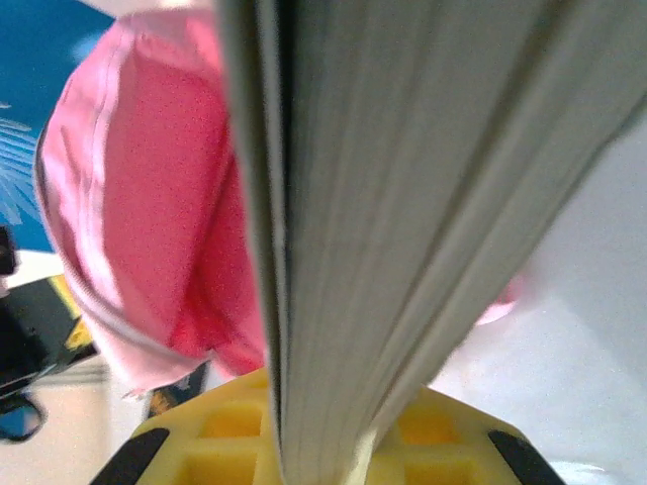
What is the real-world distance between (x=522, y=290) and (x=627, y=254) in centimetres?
6.1

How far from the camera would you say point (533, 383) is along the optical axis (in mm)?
243

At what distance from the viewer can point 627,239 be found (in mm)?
220

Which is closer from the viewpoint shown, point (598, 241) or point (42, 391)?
point (598, 241)

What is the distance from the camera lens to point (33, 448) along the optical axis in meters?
0.801

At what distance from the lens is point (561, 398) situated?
9.09 inches

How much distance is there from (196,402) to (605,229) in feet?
0.813

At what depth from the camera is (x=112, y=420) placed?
2.703ft

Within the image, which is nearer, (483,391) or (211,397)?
(211,397)

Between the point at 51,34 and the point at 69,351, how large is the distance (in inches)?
14.49

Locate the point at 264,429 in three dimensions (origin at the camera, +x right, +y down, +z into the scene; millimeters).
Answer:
(-9, 31, 65)

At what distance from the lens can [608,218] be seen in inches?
9.03

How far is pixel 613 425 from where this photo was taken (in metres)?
0.211

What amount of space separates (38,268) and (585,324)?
30.92 inches

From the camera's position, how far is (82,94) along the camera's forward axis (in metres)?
0.211

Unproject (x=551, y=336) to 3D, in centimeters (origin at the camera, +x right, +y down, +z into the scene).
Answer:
(14.0, 5.8, 24.1)

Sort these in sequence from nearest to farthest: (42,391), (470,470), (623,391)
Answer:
(470,470) → (623,391) → (42,391)

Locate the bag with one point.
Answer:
(152, 202)
